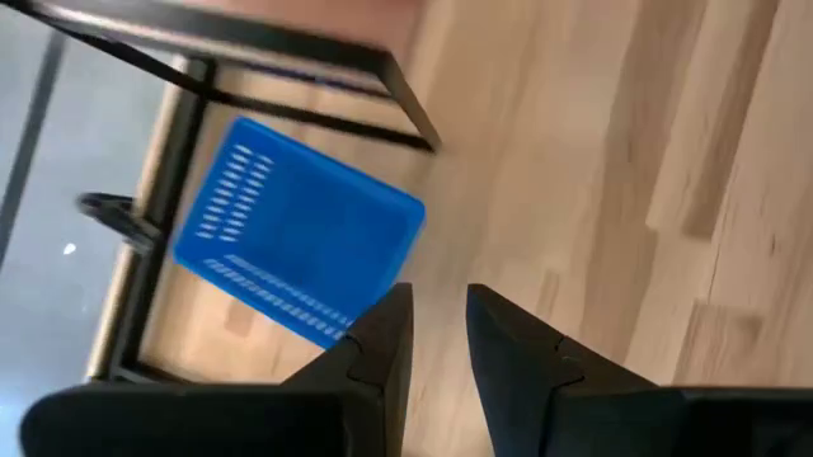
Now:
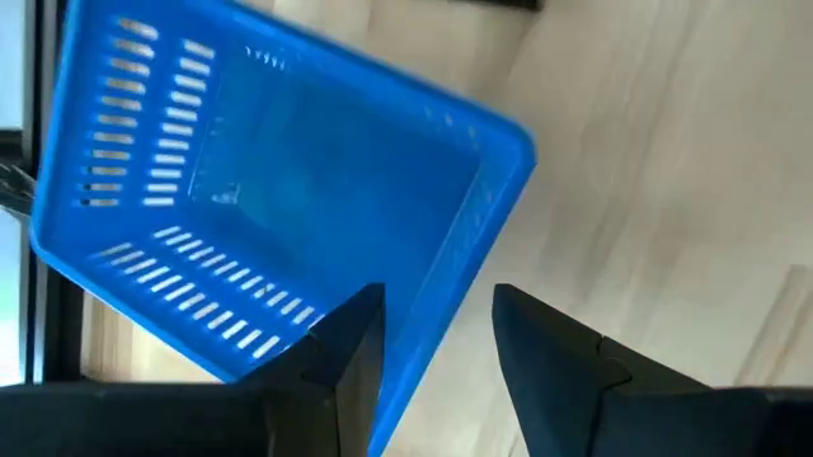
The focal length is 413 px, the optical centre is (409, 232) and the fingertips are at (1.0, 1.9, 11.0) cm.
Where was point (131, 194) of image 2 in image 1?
[218, 233]
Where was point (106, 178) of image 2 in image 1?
[210, 222]
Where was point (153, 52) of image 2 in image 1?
[245, 160]
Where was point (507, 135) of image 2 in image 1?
[412, 203]
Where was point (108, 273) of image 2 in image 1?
[210, 271]
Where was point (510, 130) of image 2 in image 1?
[413, 201]
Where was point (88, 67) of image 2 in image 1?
[219, 165]
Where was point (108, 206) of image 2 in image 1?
[207, 237]
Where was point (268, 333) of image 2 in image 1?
[294, 306]
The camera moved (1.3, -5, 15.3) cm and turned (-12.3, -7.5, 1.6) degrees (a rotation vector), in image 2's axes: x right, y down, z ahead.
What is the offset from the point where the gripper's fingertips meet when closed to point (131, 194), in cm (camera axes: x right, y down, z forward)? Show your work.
In image 1: (218, 233)
Lens distortion: small
Without the rotation = (218, 233) rotated by (12.3, 7.5, -1.6) degrees = (276, 150)
Shift in x = 276 - 131 = 145 px
Pixels from centre = 276 - 409 = -133 px
Depth = (focal length · move right - pixels from centre · move ahead) / shift = (413 · 1.3 - (-133) · 15.3) / 145 = (536.9 - (-2034.9)) / 145 = 2571.8 / 145 = 17.7 cm
Right of the camera ≈ -12.1 cm
Down from the camera ≈ -1.6 cm
From the fingertips = (right, down, depth) - fingertips = (-12.1, -1.6, 17.7) - (1.0, 1.9, 11.0) = (-13.1, -3.5, 6.7) cm
Is that point where the fingertips would close? no
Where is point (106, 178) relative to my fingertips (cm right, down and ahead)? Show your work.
In image 1: (210, 222)
Lens distortion: small
Without the rotation = (210, 222) rotated by (12.3, 7.5, -1.6) degrees = (267, 139)
Shift in x = 267 - 106 = 161 px
Pixels from centre = 267 - 409 = -142 px
Depth = (focal length · move right - pixels from centre · move ahead) / shift = (413 · 1.3 - (-142) · 15.3) / 161 = (536.9 - (-2172.6)) / 161 = 2709.5 / 161 = 16.8 cm
Right of the camera ≈ -12.5 cm
Down from the camera ≈ -2.2 cm
From the fingertips = (right, down, depth) - fingertips = (-12.5, -2.2, 16.8) - (1.0, 1.9, 11.0) = (-13.5, -4.1, 5.8) cm
Is that point where the fingertips would close? no
